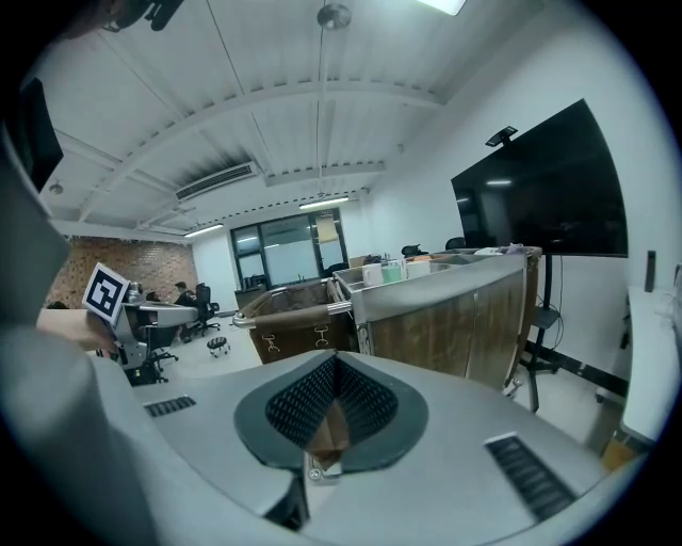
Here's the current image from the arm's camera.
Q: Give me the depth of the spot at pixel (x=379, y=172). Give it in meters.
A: Roughly 2.993 m.
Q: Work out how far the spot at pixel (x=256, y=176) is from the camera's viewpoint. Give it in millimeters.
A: 2091 mm.
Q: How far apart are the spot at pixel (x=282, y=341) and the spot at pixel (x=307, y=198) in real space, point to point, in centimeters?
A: It comes to 460.2 cm.
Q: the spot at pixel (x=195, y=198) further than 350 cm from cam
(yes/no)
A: No.
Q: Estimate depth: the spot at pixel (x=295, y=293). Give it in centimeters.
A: About 75.6 cm.
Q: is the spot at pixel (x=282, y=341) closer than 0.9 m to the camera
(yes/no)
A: Yes.
